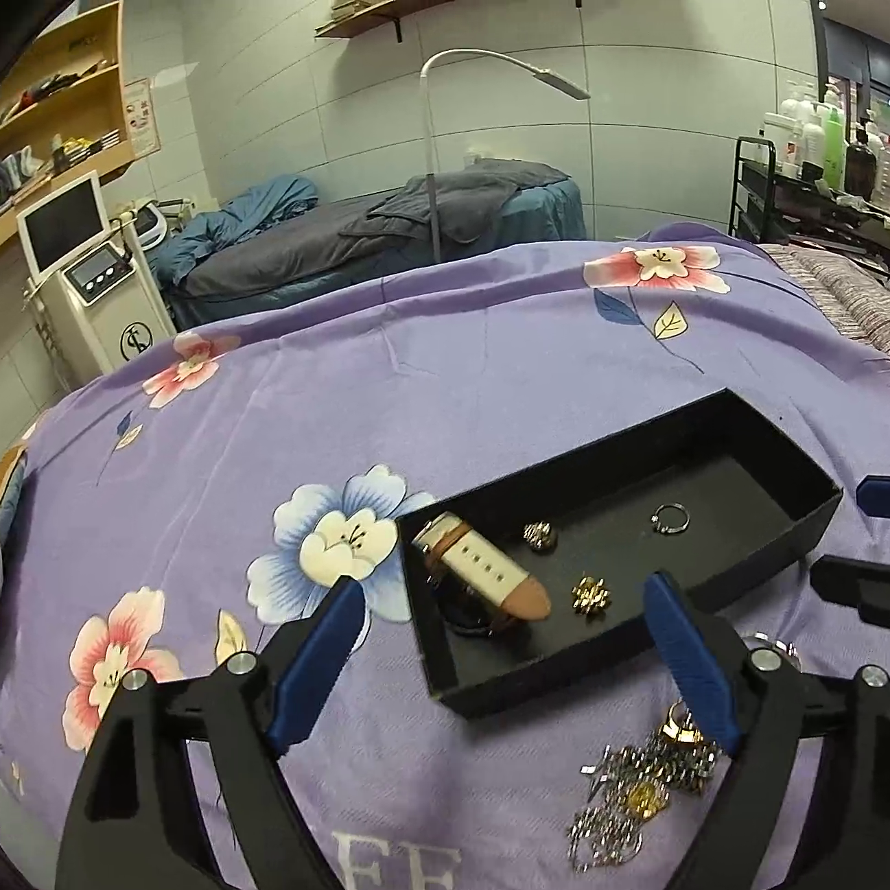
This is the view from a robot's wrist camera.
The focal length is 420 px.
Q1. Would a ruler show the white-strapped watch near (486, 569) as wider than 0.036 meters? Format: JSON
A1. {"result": false}

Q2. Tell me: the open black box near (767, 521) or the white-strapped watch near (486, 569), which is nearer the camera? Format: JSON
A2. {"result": "white-strapped watch"}

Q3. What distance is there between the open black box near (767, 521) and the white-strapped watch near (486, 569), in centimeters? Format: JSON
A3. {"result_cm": 15.5}

